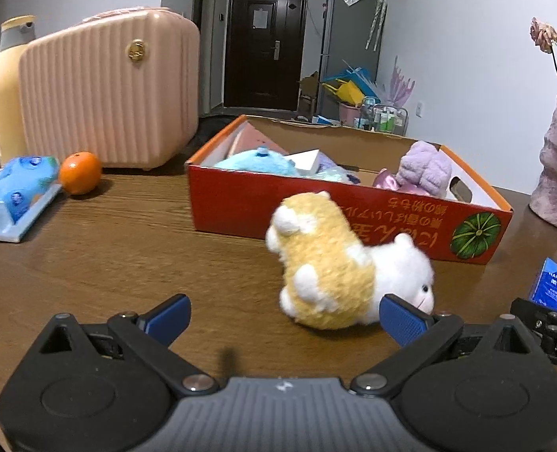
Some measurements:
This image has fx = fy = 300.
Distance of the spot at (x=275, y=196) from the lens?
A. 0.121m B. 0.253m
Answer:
B. 0.253m
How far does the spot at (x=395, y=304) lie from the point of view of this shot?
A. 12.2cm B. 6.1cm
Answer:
A. 12.2cm
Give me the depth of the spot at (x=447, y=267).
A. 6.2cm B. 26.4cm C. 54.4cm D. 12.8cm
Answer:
B. 26.4cm
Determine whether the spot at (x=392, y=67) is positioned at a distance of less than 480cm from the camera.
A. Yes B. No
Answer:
A. Yes
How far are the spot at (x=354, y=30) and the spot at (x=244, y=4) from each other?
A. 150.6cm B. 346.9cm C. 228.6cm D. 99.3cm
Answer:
C. 228.6cm
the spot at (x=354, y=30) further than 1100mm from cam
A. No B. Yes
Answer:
B. Yes
